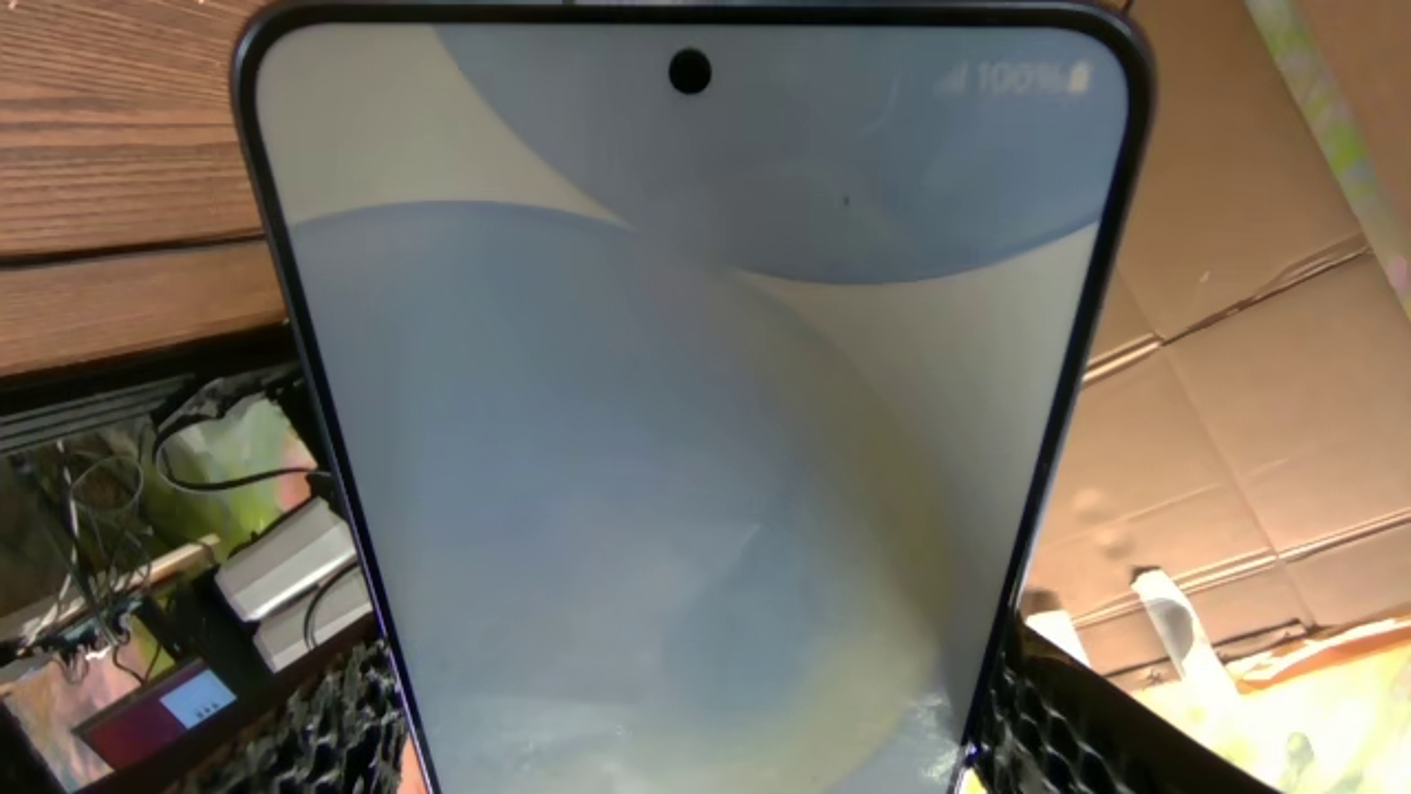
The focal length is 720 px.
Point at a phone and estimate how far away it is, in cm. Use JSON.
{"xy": [697, 243], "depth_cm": 6.3}
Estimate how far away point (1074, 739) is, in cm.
7.0
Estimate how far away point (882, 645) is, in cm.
8.4
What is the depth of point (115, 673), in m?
1.357
